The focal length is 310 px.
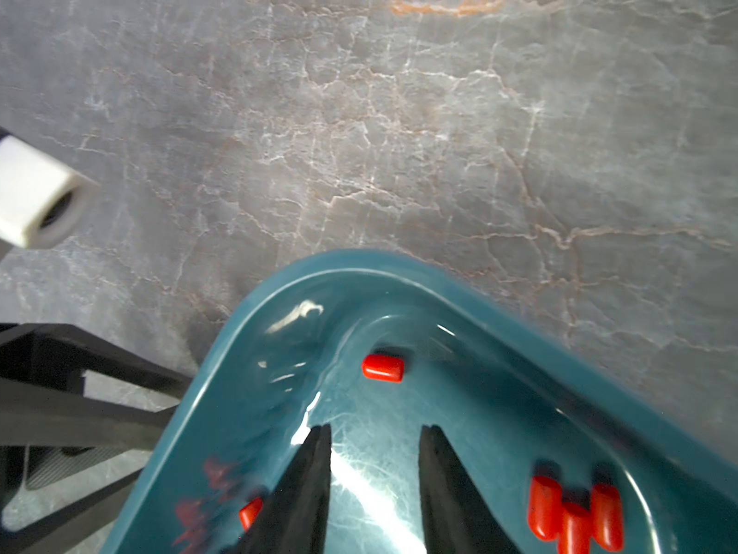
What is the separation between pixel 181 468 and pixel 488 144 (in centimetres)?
16.4

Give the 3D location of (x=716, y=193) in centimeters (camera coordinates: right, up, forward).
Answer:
(12.0, 2.7, 10.5)

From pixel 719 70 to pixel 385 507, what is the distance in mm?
200

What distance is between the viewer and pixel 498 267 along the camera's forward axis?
12.7 cm

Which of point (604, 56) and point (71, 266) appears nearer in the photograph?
point (604, 56)

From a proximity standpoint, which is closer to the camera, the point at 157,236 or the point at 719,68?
the point at 719,68

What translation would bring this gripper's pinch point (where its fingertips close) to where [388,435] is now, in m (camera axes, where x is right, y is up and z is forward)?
(0.007, -0.015, 0.039)

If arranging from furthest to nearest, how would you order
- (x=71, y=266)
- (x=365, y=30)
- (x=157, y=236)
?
(x=71, y=266) → (x=157, y=236) → (x=365, y=30)

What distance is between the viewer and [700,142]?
10.7 cm

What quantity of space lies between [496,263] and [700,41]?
0.334 feet

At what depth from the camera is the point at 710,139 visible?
0.107 metres

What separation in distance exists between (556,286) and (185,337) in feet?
0.629

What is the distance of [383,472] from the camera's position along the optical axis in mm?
136

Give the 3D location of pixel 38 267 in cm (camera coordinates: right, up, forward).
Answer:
(-24.8, 0.7, 23.5)

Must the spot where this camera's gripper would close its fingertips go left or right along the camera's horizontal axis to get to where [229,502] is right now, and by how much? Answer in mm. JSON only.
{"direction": "left", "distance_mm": 62}

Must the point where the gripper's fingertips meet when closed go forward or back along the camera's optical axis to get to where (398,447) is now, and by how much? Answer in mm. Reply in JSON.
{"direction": "forward", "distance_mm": 38}

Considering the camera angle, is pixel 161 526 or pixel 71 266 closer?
pixel 161 526

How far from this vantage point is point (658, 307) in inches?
4.29

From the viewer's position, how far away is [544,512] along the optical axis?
0.111 meters

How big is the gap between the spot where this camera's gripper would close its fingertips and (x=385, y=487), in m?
0.054

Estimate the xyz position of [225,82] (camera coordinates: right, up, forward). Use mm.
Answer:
(-85, 108, 184)

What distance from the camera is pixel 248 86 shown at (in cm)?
17.8

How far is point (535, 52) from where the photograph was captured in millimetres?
127

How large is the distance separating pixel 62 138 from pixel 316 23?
219 mm

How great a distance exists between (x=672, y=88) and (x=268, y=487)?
231mm

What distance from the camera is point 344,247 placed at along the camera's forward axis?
0.152 metres

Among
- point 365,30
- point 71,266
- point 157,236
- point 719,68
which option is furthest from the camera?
point 71,266
